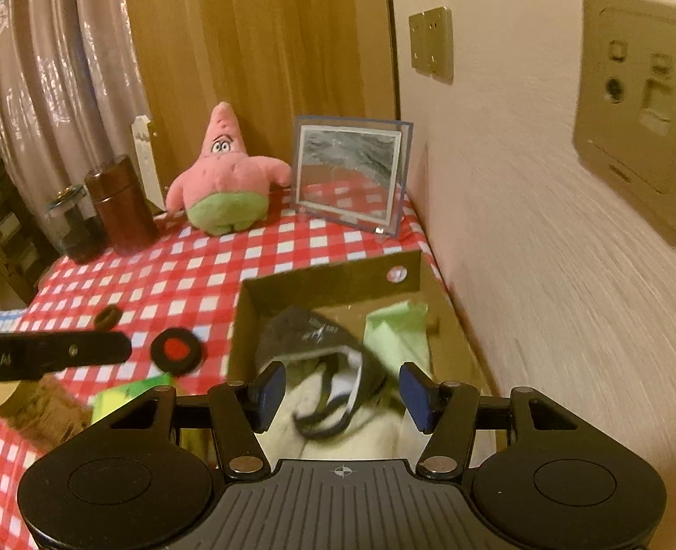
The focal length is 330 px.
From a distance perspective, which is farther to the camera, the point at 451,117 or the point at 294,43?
the point at 294,43

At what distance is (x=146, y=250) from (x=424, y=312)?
0.564 metres

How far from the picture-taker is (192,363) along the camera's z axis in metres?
0.362

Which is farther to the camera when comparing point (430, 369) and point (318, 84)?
point (318, 84)

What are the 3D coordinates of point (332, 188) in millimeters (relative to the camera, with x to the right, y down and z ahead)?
(-10, -144, 541)

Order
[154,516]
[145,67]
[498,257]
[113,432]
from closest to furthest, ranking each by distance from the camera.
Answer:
[154,516] < [113,432] < [498,257] < [145,67]

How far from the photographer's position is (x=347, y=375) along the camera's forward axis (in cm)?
28.4

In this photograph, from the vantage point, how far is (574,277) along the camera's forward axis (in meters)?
0.153

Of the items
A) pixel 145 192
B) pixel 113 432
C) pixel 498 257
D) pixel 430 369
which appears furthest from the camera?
pixel 145 192

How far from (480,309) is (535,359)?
0.117 m

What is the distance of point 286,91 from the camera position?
1.857 ft

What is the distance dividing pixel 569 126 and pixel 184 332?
17.80 inches

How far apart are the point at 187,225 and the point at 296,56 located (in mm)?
405

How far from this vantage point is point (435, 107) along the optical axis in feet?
1.230

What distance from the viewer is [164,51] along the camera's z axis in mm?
476

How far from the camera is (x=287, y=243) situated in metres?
0.538

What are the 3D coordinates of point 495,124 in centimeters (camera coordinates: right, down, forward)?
(12.6, -12.3, 22.5)

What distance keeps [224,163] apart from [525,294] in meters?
0.501

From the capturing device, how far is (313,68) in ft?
1.765

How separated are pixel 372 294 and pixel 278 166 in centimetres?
31.5

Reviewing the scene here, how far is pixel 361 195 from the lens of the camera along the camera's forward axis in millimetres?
514

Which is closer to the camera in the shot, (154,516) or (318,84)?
(154,516)

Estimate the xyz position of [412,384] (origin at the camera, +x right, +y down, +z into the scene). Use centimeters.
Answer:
(3.0, 4.3, 12.3)
